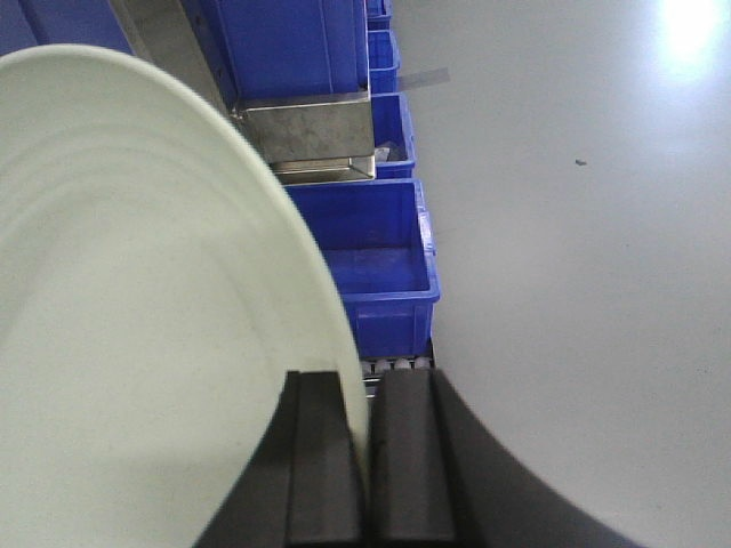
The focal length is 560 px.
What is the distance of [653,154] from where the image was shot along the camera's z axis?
165.2cm

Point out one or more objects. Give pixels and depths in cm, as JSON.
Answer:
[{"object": "smooth grey floor", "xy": [570, 230], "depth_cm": 148.0}, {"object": "bright glare", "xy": [692, 29], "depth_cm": 218.1}]

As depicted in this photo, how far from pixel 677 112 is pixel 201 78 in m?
1.726

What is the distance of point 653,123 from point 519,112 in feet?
1.385

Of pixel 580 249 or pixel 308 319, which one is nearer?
pixel 308 319

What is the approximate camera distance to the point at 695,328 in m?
1.199

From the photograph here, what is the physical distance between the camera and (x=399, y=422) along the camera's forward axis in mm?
96

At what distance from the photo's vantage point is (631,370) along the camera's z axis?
1149 mm

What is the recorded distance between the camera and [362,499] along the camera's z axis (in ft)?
0.272

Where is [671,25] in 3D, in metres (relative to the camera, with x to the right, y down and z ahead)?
(1.210, -0.919, 2.238)

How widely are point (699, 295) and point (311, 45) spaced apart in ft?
3.542

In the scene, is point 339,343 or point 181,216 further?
point 181,216

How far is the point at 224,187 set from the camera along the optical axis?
0.130 m

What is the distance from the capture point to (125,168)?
0.483 feet

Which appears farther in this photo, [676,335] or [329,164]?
[676,335]

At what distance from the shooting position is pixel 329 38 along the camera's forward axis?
59.4cm

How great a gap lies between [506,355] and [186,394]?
3.790 ft

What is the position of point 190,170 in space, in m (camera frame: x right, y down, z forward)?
(-0.042, -0.021, 0.136)
